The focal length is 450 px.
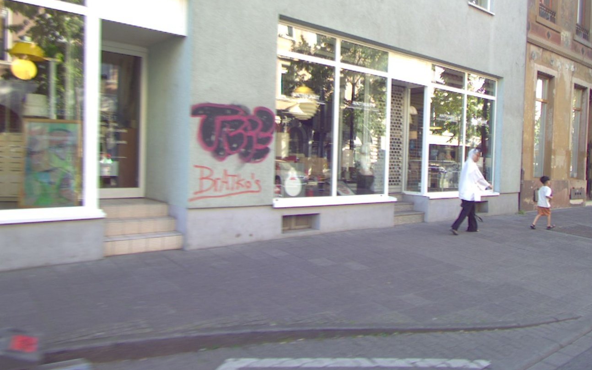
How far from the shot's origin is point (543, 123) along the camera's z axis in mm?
13087

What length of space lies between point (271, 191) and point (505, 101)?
680cm

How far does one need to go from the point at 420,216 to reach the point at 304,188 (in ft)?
8.04

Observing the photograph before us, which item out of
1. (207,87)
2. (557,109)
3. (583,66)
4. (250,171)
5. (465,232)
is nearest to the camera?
(207,87)

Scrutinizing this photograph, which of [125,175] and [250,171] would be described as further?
[125,175]

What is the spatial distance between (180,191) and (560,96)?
1177 cm

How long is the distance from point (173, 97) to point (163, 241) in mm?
1931

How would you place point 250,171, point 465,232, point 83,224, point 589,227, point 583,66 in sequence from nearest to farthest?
1. point 83,224
2. point 250,171
3. point 465,232
4. point 589,227
5. point 583,66

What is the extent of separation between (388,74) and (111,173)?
205 inches

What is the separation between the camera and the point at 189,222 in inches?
239

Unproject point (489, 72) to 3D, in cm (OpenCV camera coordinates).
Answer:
(460, -257, 1049)

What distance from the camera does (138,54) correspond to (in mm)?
7164

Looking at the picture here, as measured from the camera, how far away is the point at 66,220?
5.22 m

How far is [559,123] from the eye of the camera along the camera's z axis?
510 inches

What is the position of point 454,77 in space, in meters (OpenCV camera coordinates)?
(3.80, -2.49, 10.61)

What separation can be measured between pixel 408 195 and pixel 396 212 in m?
1.11

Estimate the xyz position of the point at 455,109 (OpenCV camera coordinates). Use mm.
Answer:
(4028, -1817, 11170)

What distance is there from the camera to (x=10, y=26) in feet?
8.96

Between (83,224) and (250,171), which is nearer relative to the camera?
(83,224)

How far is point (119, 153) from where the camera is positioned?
765cm

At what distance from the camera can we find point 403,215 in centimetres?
882

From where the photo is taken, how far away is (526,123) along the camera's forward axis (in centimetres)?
1182

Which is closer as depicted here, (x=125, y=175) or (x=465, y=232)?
(x=125, y=175)
